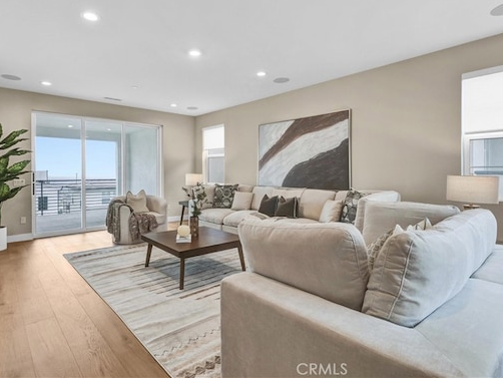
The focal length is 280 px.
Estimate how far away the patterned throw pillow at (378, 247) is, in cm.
126.7
